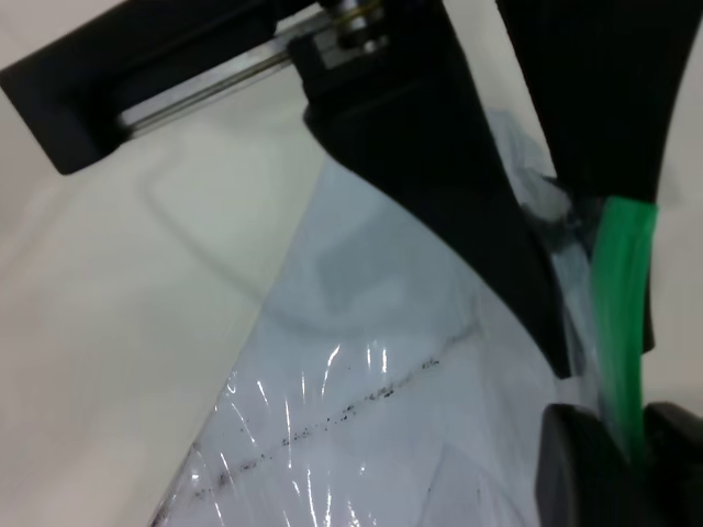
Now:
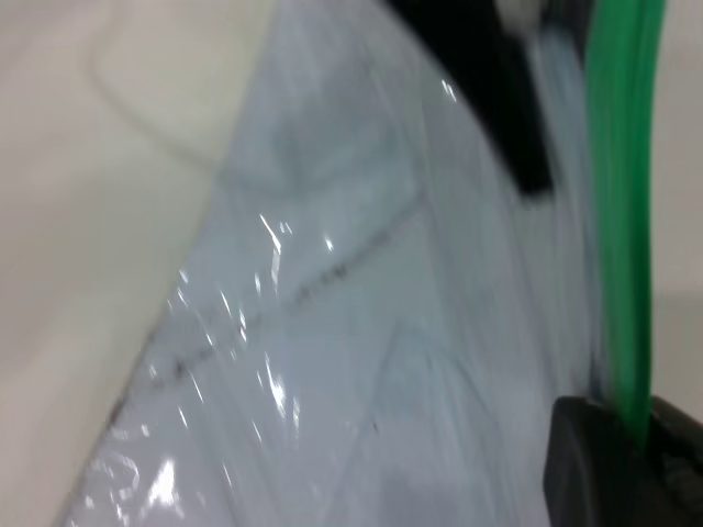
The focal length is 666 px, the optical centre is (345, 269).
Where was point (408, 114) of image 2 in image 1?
[441, 252]
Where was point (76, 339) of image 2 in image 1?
[121, 459]
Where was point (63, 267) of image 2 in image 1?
[113, 388]
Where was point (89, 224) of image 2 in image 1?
[141, 347]
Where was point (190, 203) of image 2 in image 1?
[236, 330]
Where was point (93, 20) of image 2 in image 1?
[157, 163]
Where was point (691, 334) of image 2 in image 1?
out of view
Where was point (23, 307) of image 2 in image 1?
[73, 426]
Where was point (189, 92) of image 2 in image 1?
[240, 228]
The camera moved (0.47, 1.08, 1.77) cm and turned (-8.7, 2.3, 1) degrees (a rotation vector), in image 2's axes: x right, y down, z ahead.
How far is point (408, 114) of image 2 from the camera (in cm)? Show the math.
Same point in image 1: (441, 252)
Lens distortion: small
Without the rotation = (441, 252) rotated by (8.7, -2.3, -1) degrees = (414, 148)
Parallax in y = 148 - 114 = 34 px
Pixels from centre = 148 - 269 = -121 px
Depth = (focal length * move down - pixels from centre * move ahead) / parallax = (666 * 1.08 - (-121) * 1.77) / 34 = (719.28 - (-214.17)) / 34 = 933.45 / 34 = 27.5 cm
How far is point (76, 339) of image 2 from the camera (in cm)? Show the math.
Same point in image 1: (121, 459)
Lens distortion: small
Without the rotation = (121, 459) rotated by (8.7, -2.3, -1) degrees = (101, 359)
Parallax in x = 101 - 76 = 25 px
Pixels from centre = 101 - 345 = -244 px
Depth = (focal length * move right - pixels from centre * move ahead) / parallax = (666 * 0.47 - (-244) * 1.77) / 25 = (313.02 - (-431.88)) / 25 = 744.9 / 25 = 29.8 cm
